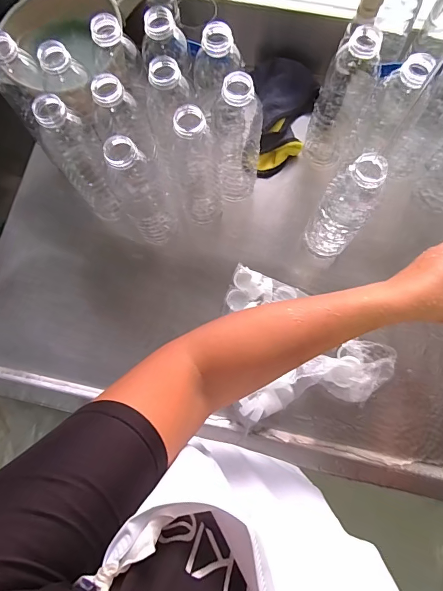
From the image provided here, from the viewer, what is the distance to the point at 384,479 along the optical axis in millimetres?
473

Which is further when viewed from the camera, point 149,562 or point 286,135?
point 286,135

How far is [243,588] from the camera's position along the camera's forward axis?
0.714 ft

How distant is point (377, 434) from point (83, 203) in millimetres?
534

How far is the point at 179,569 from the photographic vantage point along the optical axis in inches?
7.95

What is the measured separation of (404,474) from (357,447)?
0.064 meters

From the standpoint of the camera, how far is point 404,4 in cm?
43.1

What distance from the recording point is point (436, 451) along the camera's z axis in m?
0.484

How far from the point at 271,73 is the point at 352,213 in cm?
31.7

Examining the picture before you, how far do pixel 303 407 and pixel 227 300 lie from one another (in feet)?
0.591

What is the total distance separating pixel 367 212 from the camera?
40.7 centimetres

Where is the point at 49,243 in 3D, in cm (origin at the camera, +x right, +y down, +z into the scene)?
(-26.0, -7.8, 55.7)

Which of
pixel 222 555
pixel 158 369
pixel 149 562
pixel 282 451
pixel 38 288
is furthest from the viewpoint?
pixel 38 288

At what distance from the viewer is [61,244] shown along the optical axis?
0.559m

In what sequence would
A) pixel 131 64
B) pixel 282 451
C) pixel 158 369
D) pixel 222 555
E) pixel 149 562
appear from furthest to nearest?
pixel 282 451
pixel 131 64
pixel 158 369
pixel 222 555
pixel 149 562

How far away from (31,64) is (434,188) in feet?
1.840

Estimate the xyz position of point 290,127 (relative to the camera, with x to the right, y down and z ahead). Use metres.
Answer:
(0.108, -0.264, 0.580)

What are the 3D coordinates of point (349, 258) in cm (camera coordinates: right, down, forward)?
(19.6, -5.6, 56.3)

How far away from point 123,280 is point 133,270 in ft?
0.073

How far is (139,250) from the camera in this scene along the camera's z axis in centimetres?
55.4

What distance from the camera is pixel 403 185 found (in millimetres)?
572

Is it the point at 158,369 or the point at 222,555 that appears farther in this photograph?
the point at 158,369

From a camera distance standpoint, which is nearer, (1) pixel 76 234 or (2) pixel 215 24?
(2) pixel 215 24
